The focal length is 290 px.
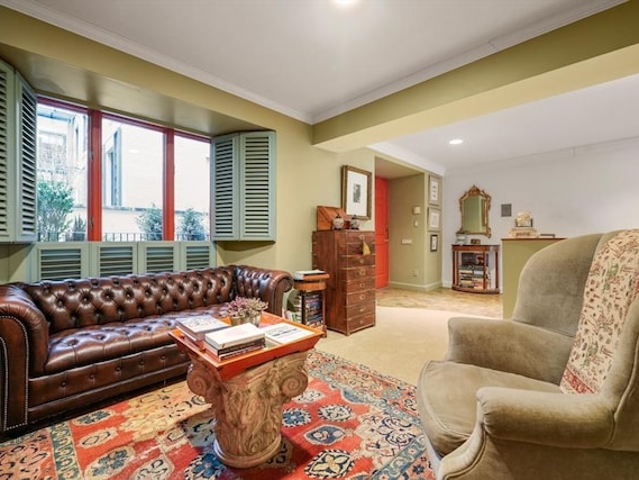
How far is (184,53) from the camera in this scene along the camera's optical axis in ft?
7.79

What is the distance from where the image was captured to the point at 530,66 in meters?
2.16

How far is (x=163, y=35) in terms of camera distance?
2151mm

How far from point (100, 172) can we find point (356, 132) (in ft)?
8.66

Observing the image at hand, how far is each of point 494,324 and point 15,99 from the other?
11.3 feet

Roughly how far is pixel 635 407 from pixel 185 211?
11.7 ft

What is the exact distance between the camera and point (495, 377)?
1338mm

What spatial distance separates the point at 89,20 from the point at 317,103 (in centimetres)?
211

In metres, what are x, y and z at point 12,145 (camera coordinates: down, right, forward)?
(-0.67, -2.18, 1.96)

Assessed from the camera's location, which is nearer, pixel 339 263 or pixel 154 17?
pixel 154 17

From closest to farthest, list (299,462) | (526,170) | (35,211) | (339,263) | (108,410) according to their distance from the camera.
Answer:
(299,462), (108,410), (35,211), (339,263), (526,170)

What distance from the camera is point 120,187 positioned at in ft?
9.32

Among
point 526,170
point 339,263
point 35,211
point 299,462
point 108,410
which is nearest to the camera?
point 299,462

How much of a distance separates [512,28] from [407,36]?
0.74 m

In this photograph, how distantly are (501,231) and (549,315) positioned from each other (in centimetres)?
492

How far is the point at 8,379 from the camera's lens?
1.49 metres

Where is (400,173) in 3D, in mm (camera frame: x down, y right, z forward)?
(-1345, 1629, 5916)

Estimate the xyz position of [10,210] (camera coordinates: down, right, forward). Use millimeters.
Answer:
(-204, -2164, 1930)

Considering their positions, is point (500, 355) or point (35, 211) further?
point (35, 211)

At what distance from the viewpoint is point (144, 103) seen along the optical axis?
8.54ft

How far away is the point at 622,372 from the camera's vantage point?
2.74 ft

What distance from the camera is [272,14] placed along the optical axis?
1.96 metres

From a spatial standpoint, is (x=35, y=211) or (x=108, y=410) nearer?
(x=108, y=410)
